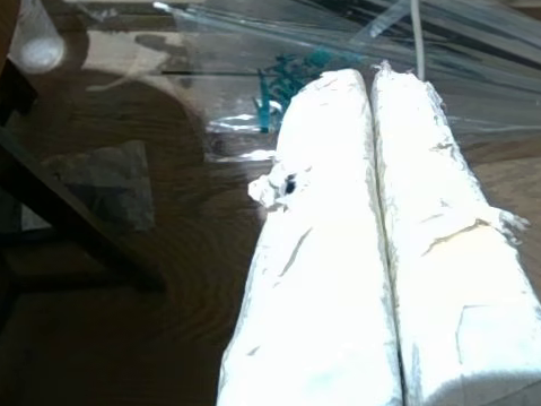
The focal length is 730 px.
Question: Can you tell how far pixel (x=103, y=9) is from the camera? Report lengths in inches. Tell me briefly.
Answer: Pixel (x=103, y=9) has a depth from the camera of 32.5 inches.

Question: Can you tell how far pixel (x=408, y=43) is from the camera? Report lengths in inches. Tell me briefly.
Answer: Pixel (x=408, y=43) has a depth from the camera of 26.9 inches.

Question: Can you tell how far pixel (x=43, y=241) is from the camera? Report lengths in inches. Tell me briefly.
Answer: Pixel (x=43, y=241) has a depth from the camera of 29.8 inches.

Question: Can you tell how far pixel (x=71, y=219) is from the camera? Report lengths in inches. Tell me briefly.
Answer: Pixel (x=71, y=219) has a depth from the camera of 20.6 inches.

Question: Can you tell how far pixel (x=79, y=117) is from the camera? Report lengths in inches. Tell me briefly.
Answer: Pixel (x=79, y=117) has a depth from the camera of 31.8 inches.

